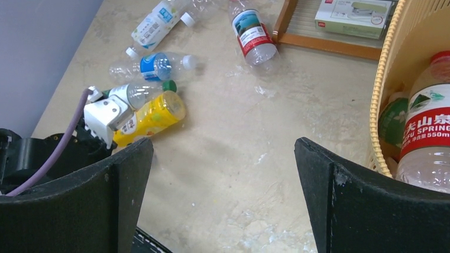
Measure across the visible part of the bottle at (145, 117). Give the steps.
True span: about 6.0 cm
Opposite edges: (140, 108), (156, 133)
Span in pixels = sqrt((156 - 140)^2 + (133 - 108)^2) = 30 px
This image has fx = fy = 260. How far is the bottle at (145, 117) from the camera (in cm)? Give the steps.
Distance = focal length * true span / span in pixels = 260 * 6.0 / 30 = 52.0 cm
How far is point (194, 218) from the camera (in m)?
0.489
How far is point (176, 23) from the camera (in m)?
0.655
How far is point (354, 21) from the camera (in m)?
0.424
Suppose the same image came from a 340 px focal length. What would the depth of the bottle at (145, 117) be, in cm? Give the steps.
Distance = focal length * true span / span in pixels = 340 * 6.0 / 30 = 68.0 cm
